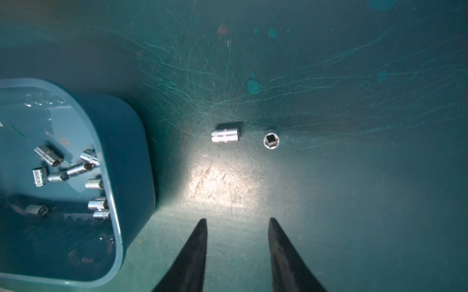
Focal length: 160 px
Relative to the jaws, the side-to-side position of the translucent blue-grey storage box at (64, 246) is 19.1 cm to the left.
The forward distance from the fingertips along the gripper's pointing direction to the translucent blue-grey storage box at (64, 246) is 4.9 cm.
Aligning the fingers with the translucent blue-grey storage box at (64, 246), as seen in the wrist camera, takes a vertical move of 9.0 cm down.
